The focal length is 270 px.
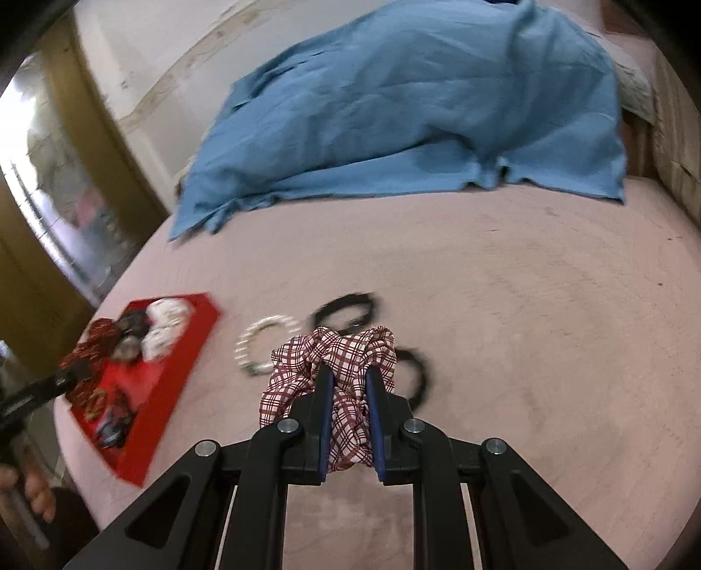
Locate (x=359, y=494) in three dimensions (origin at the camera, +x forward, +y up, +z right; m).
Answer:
(0.139, -0.121, 0.008)

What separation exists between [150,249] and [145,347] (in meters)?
0.57

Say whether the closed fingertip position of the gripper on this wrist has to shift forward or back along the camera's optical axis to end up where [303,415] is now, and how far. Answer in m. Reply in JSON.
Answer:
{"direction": "back", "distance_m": 0.044}

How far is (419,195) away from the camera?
34.9 centimetres

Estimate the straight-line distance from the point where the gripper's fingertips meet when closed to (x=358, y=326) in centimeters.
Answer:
9.9

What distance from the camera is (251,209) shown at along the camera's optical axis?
1.728 feet

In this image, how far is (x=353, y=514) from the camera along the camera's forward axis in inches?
5.13

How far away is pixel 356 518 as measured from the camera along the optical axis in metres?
0.13

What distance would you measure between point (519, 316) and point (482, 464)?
16.2cm

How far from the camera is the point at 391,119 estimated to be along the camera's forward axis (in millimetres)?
342

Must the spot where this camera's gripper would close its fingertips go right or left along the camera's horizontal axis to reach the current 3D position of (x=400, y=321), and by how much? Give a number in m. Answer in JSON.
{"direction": "right", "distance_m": 0.044}

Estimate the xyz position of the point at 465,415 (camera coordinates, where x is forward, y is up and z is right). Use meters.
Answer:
(0.153, -0.073, 0.078)

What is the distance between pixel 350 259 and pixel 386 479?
25.3cm

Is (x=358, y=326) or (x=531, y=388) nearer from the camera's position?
(x=531, y=388)

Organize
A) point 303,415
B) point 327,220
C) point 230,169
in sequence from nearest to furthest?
point 303,415, point 327,220, point 230,169

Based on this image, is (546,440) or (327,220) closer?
(546,440)

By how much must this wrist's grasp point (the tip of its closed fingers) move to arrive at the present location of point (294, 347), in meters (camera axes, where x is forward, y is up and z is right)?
(0.002, 0.015, -0.027)

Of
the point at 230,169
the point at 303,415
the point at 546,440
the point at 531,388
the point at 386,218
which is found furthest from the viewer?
the point at 230,169

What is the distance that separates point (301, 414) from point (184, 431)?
0.20 m

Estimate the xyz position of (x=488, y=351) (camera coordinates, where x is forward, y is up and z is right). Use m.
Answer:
(0.177, -0.036, 0.105)

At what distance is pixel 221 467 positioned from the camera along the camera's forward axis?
61mm

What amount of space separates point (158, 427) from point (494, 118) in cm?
57.9

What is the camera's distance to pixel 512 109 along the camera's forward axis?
26.7 cm

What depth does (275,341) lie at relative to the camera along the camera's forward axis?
0.826 feet

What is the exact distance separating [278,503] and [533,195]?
0.40 m

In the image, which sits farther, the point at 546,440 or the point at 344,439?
the point at 546,440

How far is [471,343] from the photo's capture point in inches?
7.32
